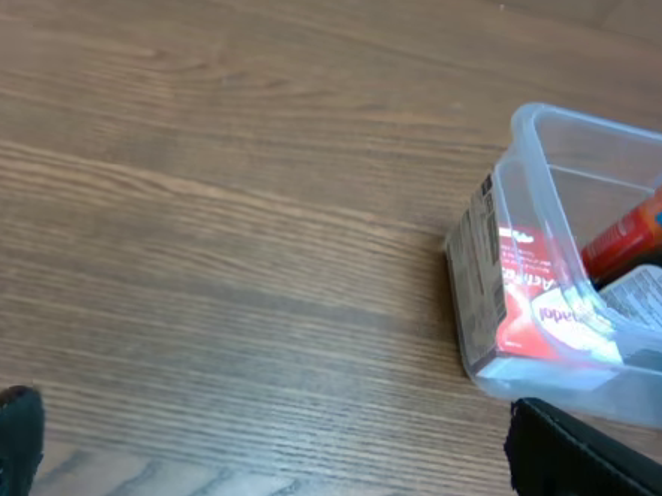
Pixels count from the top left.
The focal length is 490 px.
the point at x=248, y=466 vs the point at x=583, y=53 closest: point at x=248, y=466
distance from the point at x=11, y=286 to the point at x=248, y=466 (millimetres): 142
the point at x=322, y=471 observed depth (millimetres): 221
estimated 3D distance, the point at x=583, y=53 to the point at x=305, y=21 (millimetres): 326
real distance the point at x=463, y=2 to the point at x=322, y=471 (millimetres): 520
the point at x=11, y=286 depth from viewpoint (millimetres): 219
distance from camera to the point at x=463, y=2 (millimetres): 551
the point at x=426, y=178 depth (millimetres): 359
